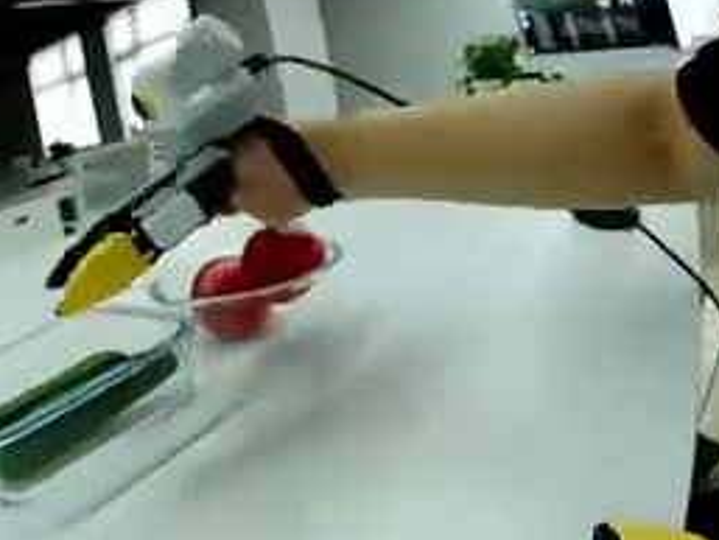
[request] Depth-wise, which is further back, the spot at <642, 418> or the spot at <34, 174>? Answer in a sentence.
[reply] Between the spot at <642, 418> and the spot at <34, 174>, the more distant from the lens is the spot at <34, 174>.
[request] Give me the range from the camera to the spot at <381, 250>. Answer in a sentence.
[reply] The range from the camera to the spot at <381, 250> is 27.6 inches.
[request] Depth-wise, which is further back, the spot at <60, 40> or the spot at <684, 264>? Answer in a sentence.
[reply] Between the spot at <60, 40> and the spot at <684, 264>, the object deeper in the scene is the spot at <60, 40>.
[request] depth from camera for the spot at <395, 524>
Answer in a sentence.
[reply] Along the camera's viewing axis, the spot at <395, 524> is 10.3 inches out.
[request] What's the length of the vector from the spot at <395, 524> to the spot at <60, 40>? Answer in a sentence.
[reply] The distance from the spot at <395, 524> to the spot at <60, 40> is 191.0 inches.
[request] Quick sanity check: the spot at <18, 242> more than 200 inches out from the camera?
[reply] No.
